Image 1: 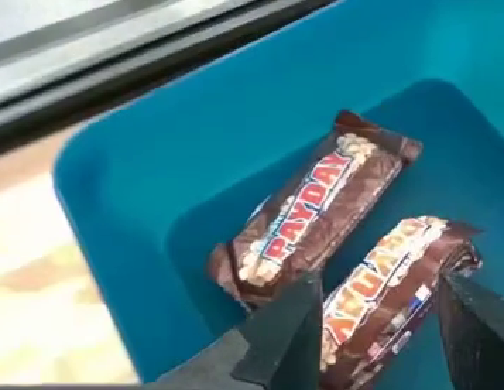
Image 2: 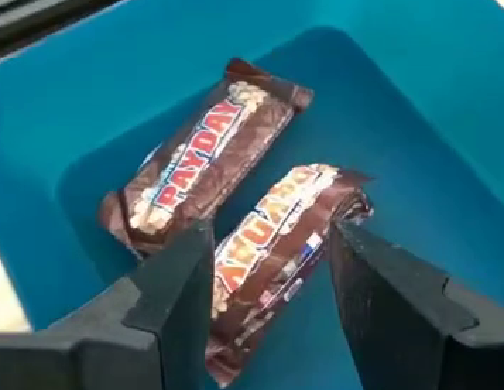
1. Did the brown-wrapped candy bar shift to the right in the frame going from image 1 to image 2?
No.
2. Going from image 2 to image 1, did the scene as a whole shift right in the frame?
Yes.
